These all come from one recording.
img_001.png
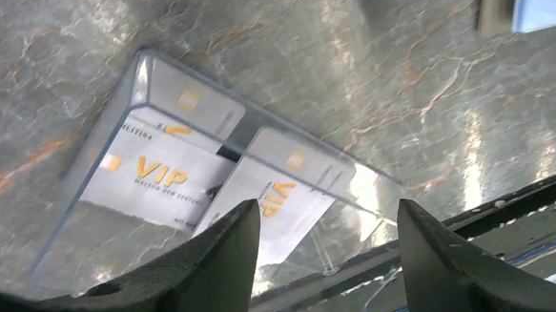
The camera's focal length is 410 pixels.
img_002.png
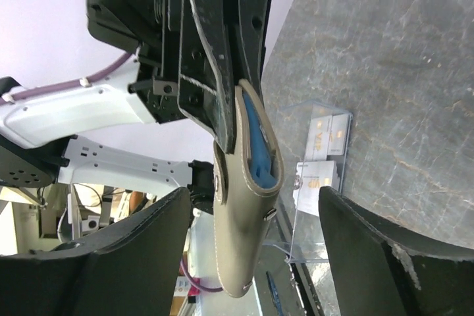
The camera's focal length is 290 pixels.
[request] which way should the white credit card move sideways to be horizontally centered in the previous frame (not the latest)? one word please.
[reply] right
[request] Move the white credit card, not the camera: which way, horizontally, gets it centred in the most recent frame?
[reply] left
